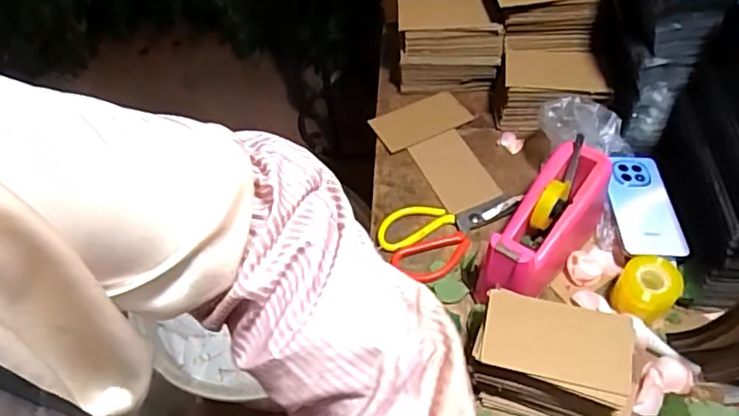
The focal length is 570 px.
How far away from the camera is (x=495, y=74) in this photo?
0.853m

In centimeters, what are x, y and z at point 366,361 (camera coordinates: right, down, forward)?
(-0.2, 8.1, 30.4)

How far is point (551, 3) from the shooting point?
0.798m

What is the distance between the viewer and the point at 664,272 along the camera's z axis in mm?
620

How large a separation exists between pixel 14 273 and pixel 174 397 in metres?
1.257

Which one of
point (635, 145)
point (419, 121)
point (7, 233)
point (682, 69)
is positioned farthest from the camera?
point (419, 121)

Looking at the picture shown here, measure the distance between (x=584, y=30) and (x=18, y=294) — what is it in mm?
779

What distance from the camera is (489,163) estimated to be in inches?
32.25

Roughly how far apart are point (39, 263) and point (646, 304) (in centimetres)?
58.7

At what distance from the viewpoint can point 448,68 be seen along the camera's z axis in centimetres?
84.7

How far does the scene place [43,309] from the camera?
0.846 feet

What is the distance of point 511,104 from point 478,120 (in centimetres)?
6.1

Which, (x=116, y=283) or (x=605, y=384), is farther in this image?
(x=605, y=384)

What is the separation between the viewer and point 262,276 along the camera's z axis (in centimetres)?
30.3

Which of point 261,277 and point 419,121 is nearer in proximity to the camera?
point 261,277

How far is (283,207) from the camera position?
0.306m

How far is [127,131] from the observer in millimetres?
275

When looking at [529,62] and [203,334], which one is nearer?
[529,62]

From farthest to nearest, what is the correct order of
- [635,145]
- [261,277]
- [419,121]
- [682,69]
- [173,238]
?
[419,121]
[635,145]
[682,69]
[261,277]
[173,238]

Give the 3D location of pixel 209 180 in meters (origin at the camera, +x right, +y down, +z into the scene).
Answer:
(-0.080, -0.014, 0.288)

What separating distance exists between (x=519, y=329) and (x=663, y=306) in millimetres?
172

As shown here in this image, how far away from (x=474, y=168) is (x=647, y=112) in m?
0.228

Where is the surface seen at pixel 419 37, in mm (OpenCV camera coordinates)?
(71, -242, 813)
